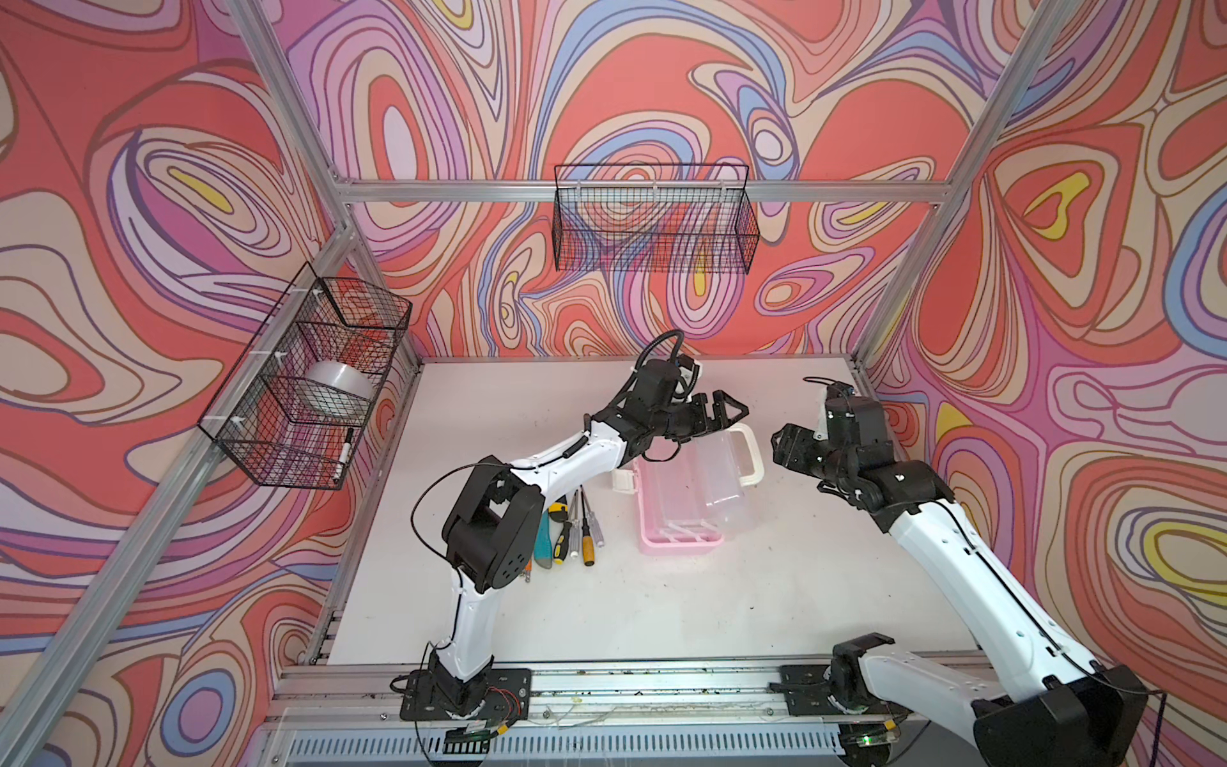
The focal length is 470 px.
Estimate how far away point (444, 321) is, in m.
1.178
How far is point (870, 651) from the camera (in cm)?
65.1
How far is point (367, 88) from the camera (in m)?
0.805
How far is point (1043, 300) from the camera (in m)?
0.737
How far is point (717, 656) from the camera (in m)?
0.797
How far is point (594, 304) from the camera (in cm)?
115.8
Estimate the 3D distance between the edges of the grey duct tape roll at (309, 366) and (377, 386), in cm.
11.0
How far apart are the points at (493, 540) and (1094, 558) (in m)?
0.819
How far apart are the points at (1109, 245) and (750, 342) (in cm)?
69.4
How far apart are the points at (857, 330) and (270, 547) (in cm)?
135.4
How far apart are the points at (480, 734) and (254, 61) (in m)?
1.100
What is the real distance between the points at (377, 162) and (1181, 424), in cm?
127.6
